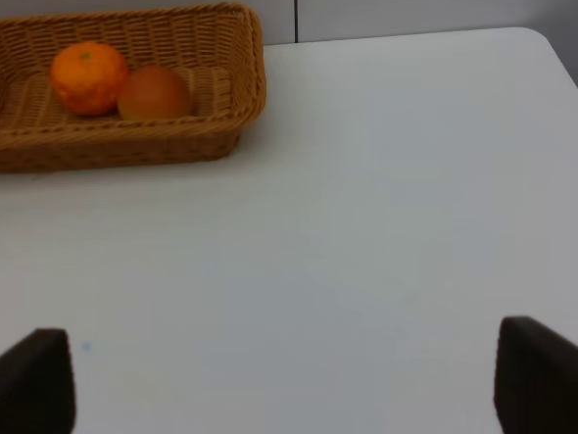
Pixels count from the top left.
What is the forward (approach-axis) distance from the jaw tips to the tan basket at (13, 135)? 376 mm
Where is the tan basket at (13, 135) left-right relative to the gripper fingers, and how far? Left by 209 mm
